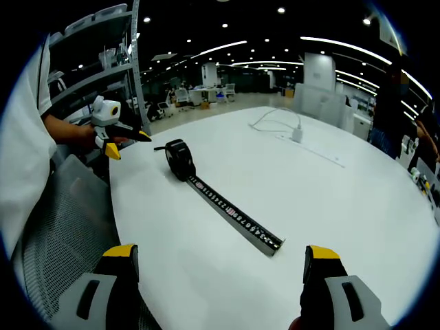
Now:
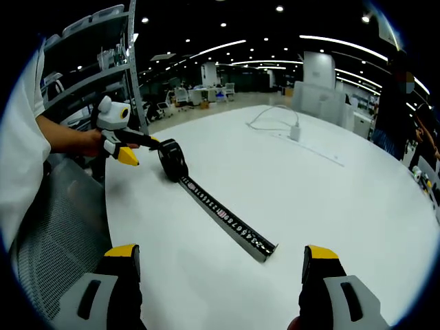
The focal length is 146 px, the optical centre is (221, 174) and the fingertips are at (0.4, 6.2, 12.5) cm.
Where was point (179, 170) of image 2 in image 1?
[187, 170]
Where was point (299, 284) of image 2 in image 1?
[300, 283]
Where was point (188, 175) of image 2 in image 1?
[195, 175]
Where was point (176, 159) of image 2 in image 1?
[184, 159]
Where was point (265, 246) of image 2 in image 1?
[273, 241]
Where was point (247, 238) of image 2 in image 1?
[255, 234]
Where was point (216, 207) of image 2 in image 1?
[225, 205]
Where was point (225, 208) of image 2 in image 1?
[234, 206]
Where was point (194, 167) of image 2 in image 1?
[200, 166]
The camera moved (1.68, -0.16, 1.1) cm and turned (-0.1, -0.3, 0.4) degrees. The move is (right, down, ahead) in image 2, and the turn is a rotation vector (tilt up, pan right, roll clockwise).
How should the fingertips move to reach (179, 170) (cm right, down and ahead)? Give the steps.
In image 1: (187, 170)
Lens distortion: small
Without the rotation = (187, 170) rotated by (0.1, 0.3, -0.4) degrees = (188, 170)
Shift in x = 188 − 179 = 9 px, too small to triangulate
Depth ≈ 30.9 cm
Right of the camera ≈ -9.1 cm
Down from the camera ≈ -0.9 cm
Offset = (right, down, depth) − fingertips = (-9.1, -0.9, 30.9) − (0.4, 6.2, 12.5) = (-9.5, -7.1, 18.4) cm
Is that point where the fingertips would close? no
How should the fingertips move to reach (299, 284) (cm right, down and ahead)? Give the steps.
In image 1: (300, 283)
Lens distortion: too large to triangulate
Depth ≈ 13.1 cm
Right of the camera ≈ 10.3 cm
Down from the camera ≈ 14.5 cm
Offset = (right, down, depth) − fingertips = (10.3, 14.5, 13.1) − (0.4, 6.2, 12.5) = (9.9, 8.3, 0.6) cm
Is that point where the fingertips would close? no
